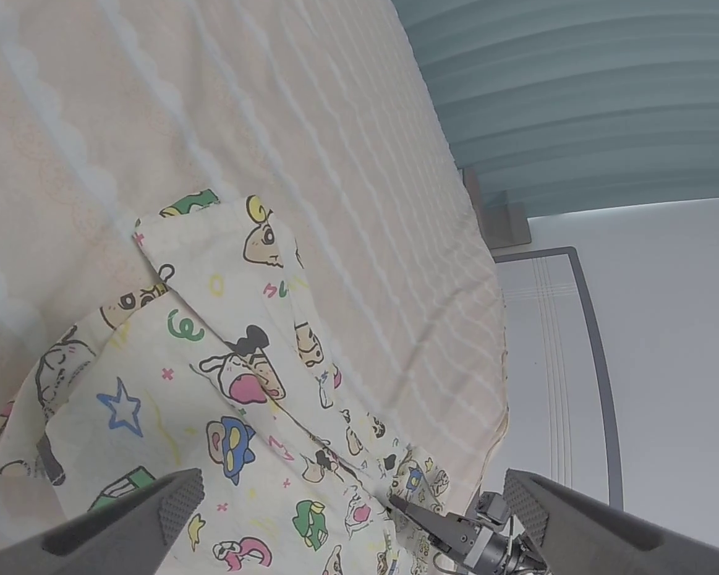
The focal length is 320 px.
camera-to-spot at pixel [326, 158] distance ... 35.5 cm
estimated depth of the spot at pixel [222, 163] ... 22.2 cm
real distance the spot at pixel [287, 79] to the spot at pixel [318, 404] ... 32.6 cm
